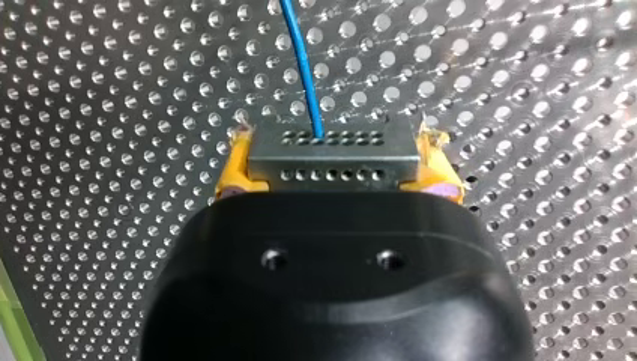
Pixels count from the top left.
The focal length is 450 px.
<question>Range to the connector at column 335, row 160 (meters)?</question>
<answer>around 0.122 meters</answer>
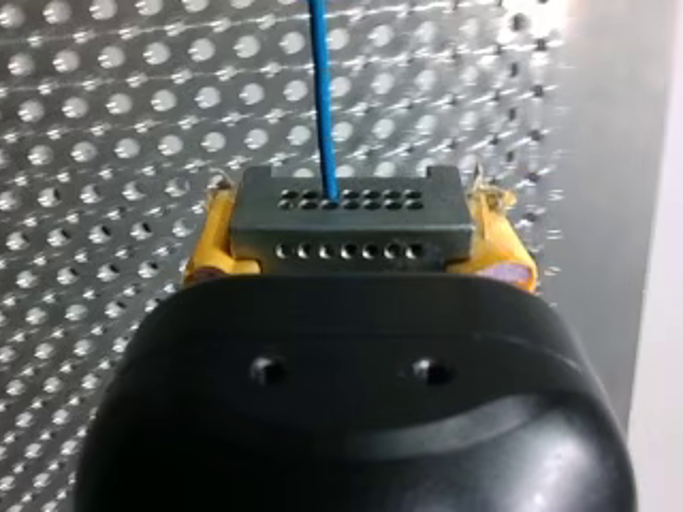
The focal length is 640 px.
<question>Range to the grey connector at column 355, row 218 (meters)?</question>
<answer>around 0.128 meters</answer>
